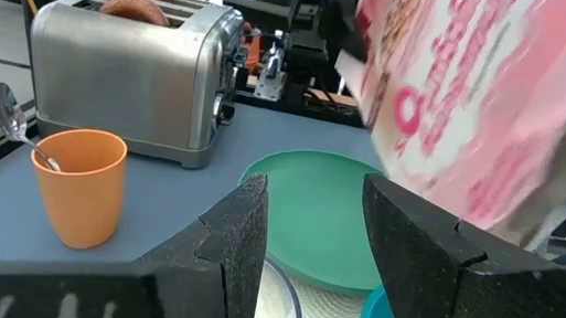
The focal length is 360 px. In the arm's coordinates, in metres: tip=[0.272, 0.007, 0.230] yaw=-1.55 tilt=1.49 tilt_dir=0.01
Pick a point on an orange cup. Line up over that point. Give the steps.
Orange cup: pixel (81, 190)
Where the gripper would land: below the image
Gap right in the image ≈ -0.167 m
Gap up in the image ≈ 0.174 m
Image right, in the arm's axes = (cos(yaw), sin(yaw)) = (cos(-1.55), sin(-1.55)) = (0.021, -1.000)
Image up, in the arm's axes = (-sin(yaw), cos(yaw)) = (1.000, 0.021)
Move = gap right × image right + gap up × image up = -0.167 × (0.021, -1.000) + 0.174 × (1.000, 0.021) = (0.170, 0.171) m
New position = tip + move = (0.272, 0.007) + (0.170, 0.171) = (0.442, 0.178) m
Distance to move = √(0.170² + 0.171²) = 0.241 m
Lined up to begin with (within 0.02 m)? 0.241 ≥ 0.02, so no
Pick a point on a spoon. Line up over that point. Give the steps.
Spoon: pixel (10, 118)
Where the gripper would land: below the image
Gap right in the image ≈ -0.229 m
Gap up in the image ≈ 0.184 m
Image right, in the arm's axes = (cos(yaw), sin(yaw)) = (cos(-1.55), sin(-1.55)) = (0.021, -1.000)
Image up, in the arm's axes = (-sin(yaw), cos(yaw)) = (1.000, 0.021)
Move = gap right × image right + gap up × image up = -0.229 × (0.021, -1.000) + 0.184 × (1.000, 0.021) = (0.179, 0.233) m
New position = tip + move = (0.272, 0.007) + (0.179, 0.233) = (0.451, 0.240) m
Distance to move = √(0.179² + 0.233²) = 0.294 m
Lined up to begin with (within 0.02 m)? 0.294 ≥ 0.02, so no
